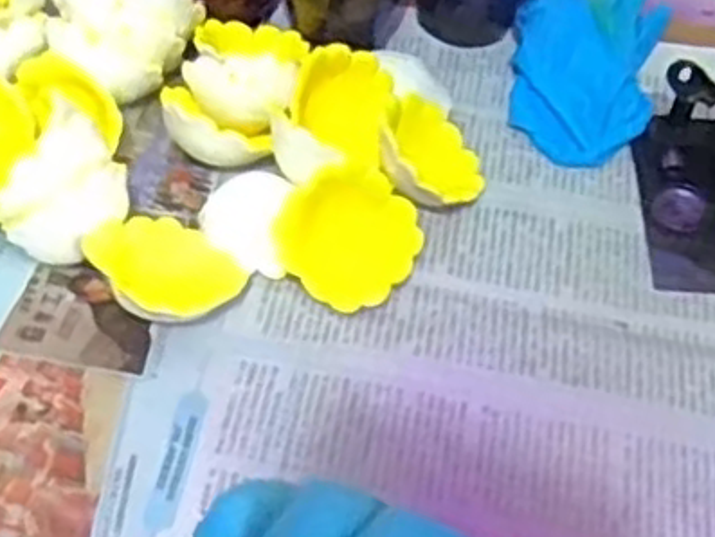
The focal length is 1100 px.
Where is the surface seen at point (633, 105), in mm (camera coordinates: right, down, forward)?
(133, -79, 536)

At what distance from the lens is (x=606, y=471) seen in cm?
41.7

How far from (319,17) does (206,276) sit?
0.161 metres

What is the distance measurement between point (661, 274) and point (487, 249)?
0.248ft

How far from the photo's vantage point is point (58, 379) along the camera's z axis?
42.4 centimetres

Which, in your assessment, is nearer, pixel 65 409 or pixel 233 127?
pixel 65 409

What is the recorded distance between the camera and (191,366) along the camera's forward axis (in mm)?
430

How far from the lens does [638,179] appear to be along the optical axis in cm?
51.8

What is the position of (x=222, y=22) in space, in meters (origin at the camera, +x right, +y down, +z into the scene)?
(-0.068, -0.124, 0.546)

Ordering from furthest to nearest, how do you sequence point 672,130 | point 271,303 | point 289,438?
point 672,130, point 271,303, point 289,438

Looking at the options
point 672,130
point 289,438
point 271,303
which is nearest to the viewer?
point 289,438

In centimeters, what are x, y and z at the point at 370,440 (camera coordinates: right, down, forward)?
(0.5, 6.5, 41.7)

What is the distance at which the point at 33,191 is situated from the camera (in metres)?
0.429

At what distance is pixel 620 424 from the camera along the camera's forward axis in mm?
429

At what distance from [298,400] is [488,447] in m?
0.074

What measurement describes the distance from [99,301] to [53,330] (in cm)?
2.3

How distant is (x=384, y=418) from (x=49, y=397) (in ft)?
0.424

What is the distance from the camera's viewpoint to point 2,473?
399mm

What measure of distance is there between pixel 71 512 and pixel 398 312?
0.502 feet

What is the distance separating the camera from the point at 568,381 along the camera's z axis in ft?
1.444

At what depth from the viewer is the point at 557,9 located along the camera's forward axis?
0.545 meters

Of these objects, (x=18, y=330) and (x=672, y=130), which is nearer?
(x=18, y=330)

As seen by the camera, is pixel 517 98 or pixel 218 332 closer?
pixel 218 332
